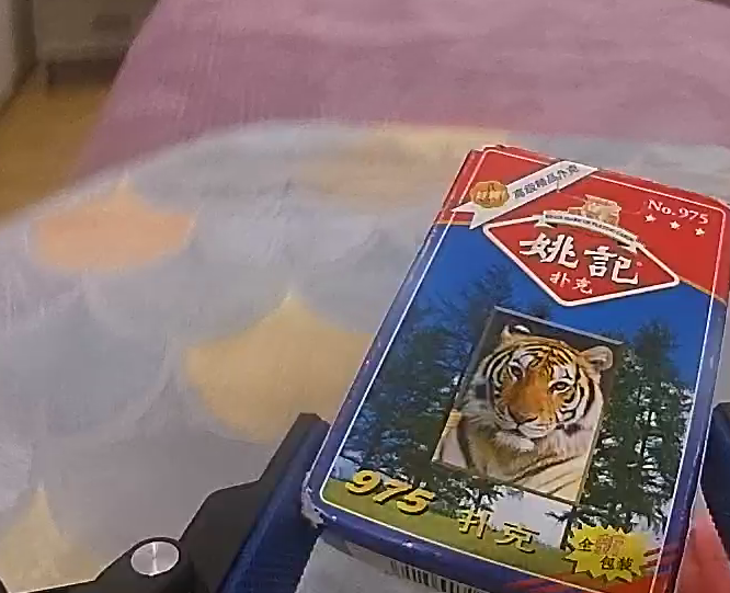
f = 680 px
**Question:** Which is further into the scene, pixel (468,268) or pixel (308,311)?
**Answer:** Pixel (308,311).

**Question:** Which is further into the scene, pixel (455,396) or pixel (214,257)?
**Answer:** Pixel (214,257).

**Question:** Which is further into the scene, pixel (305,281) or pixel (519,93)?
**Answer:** Pixel (519,93).

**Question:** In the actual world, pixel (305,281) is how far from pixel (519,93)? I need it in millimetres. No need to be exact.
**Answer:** Approx. 641mm.

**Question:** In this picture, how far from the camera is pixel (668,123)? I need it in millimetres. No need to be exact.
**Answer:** Approx. 759mm.

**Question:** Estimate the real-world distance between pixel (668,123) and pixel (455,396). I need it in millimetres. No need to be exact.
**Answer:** Approx. 777mm.

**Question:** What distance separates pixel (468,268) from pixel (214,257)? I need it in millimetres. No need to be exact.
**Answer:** Approx. 116mm.

